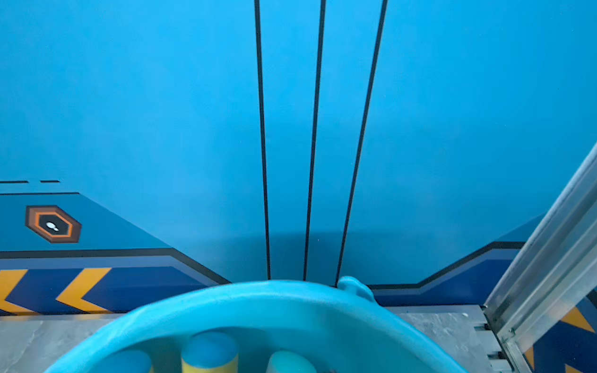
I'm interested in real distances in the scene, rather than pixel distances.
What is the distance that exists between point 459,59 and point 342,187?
0.373 ft

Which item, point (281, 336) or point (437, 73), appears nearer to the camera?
point (281, 336)

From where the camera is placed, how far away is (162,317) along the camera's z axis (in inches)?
5.34

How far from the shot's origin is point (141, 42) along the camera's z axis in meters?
0.193

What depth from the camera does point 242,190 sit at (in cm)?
26.2

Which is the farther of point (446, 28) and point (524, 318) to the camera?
point (524, 318)

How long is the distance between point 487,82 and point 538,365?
0.985ft

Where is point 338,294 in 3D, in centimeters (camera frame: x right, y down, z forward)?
(1.9, 4.8, 14.8)

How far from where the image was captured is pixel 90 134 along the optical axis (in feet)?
0.733

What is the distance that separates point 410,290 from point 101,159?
0.323m

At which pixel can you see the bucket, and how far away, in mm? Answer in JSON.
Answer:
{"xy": [185, 311], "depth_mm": 140}

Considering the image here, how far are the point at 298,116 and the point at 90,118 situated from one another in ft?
0.471

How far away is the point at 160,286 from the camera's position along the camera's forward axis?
323 millimetres

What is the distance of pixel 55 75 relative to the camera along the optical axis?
0.199 meters

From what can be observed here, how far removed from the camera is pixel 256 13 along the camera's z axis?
18.9 cm

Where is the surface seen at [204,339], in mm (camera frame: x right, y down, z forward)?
(-44, 67, 142)

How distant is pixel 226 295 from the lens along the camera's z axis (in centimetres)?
14.6

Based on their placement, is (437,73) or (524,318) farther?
(524,318)
